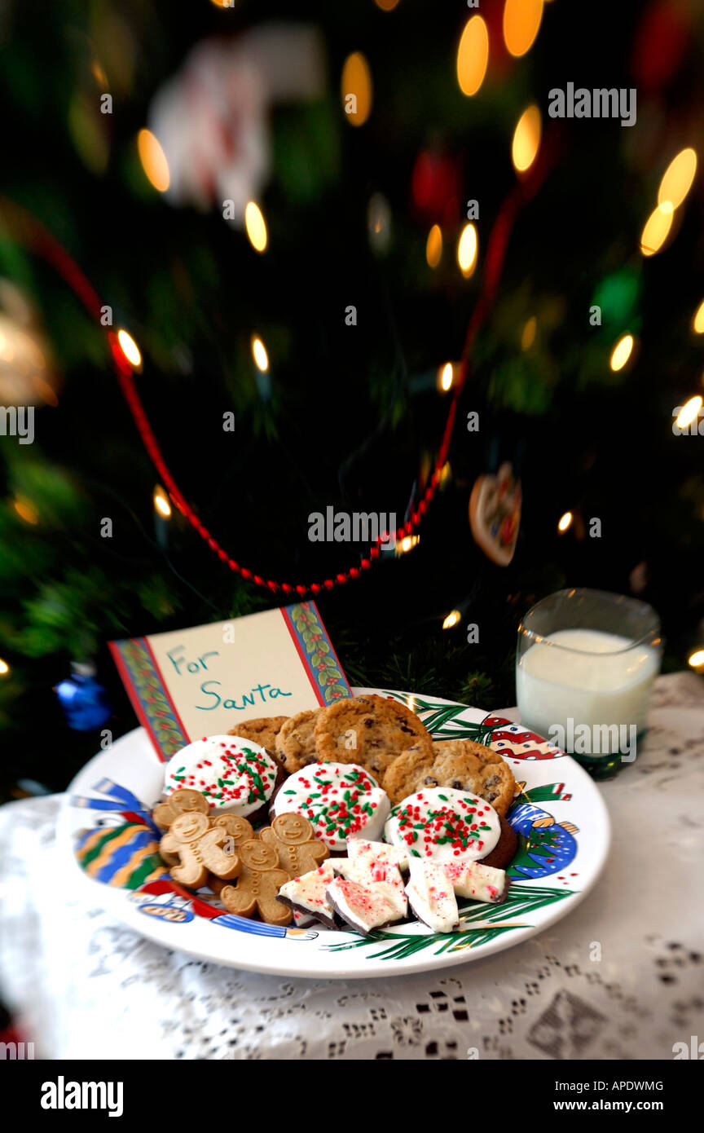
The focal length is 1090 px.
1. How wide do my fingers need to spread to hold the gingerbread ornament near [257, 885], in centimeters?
3.8 centimeters or so.
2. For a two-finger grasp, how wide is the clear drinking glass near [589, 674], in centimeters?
Maybe 8.0 centimeters.
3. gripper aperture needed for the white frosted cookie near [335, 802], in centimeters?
Roughly 5.5 centimeters.
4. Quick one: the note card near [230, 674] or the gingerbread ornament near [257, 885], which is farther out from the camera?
It's the note card.
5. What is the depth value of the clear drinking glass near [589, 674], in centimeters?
60.1 centimeters, roughly.
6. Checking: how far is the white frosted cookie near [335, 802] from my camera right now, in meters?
The depth is 0.546 meters.
